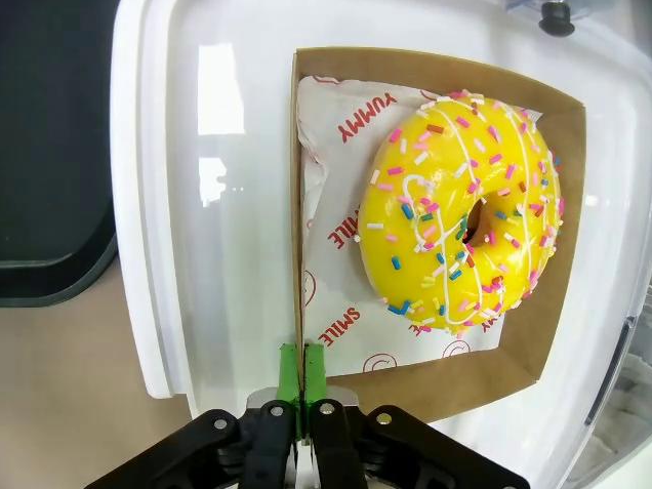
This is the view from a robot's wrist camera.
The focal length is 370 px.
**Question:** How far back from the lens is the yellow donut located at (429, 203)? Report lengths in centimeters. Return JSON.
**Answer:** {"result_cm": 11.7}

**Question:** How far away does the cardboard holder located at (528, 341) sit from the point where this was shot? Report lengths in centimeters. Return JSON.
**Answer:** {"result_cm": 17.3}

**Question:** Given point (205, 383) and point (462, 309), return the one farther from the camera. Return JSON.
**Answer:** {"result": "point (205, 383)"}

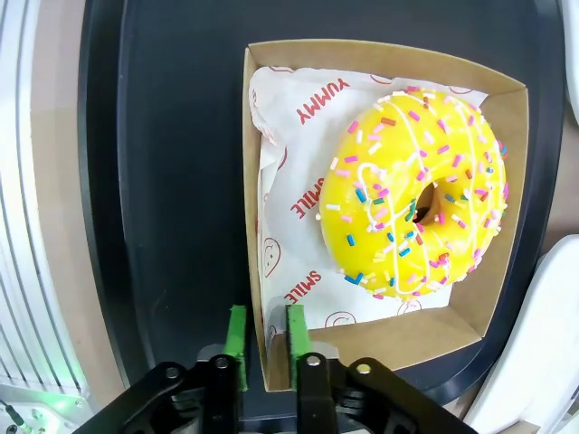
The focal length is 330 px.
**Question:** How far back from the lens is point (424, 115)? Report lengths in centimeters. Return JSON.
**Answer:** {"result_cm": 10.8}

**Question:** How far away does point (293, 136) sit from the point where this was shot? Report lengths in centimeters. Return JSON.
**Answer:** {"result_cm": 12.7}

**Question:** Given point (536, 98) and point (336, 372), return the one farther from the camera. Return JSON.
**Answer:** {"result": "point (536, 98)"}

